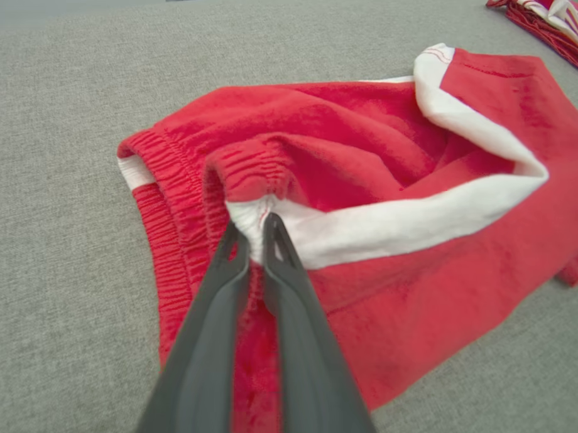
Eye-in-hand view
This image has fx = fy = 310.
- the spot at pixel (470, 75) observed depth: 23.0 centimeters
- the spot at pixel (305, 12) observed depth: 29.7 centimeters
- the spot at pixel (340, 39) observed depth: 27.3 centimeters
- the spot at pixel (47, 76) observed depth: 18.4 centimeters
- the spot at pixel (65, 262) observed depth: 12.7 centimeters
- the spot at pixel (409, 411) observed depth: 13.7 centimeters
